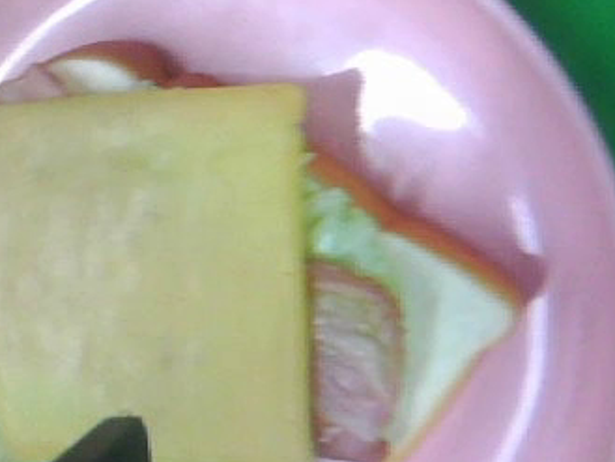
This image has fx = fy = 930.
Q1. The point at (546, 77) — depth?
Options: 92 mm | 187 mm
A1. 187 mm

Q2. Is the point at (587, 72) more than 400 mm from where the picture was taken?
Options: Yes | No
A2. No

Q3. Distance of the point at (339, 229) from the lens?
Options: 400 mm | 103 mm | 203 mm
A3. 203 mm

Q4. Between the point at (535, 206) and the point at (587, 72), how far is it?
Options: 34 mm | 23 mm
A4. 34 mm

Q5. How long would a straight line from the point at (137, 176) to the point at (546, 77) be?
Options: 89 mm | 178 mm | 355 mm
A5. 89 mm

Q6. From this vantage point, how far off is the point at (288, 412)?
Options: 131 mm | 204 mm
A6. 204 mm

